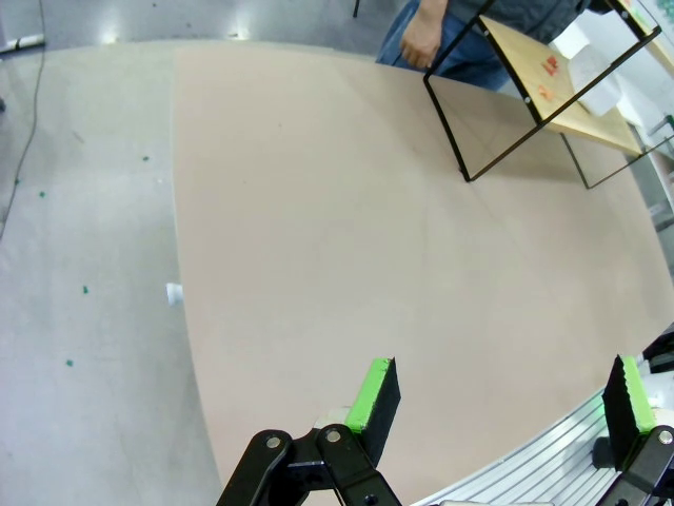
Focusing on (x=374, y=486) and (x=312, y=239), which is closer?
(x=374, y=486)

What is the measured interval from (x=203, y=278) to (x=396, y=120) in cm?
40.0

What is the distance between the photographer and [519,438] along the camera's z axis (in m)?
0.474

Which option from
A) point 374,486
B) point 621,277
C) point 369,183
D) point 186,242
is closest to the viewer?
point 374,486

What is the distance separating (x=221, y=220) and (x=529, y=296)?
1.570 feet

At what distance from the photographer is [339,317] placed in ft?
1.435

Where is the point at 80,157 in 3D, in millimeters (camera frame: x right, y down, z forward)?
(-869, -379, 1002)

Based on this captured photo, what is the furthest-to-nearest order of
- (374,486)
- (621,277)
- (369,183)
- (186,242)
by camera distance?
(621,277) > (369,183) > (186,242) > (374,486)

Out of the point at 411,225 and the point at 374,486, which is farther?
the point at 411,225

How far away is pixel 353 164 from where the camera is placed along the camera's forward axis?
0.514 metres

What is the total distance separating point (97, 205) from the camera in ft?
3.271

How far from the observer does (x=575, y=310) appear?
2.002 feet

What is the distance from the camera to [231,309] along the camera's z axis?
37.5 cm

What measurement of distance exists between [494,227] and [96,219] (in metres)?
1.082

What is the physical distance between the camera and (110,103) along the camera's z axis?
1108mm

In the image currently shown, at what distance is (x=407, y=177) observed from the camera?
547 millimetres

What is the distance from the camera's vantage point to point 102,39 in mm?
1150

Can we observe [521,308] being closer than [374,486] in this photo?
No

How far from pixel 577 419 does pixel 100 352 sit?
3.777ft

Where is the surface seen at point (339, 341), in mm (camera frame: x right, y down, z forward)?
(-6, 78, 430)

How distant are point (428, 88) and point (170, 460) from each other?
3.576 feet

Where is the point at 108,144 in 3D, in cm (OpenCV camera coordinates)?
(-79.9, -43.3, 106.9)

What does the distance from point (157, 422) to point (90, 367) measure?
24.0 centimetres
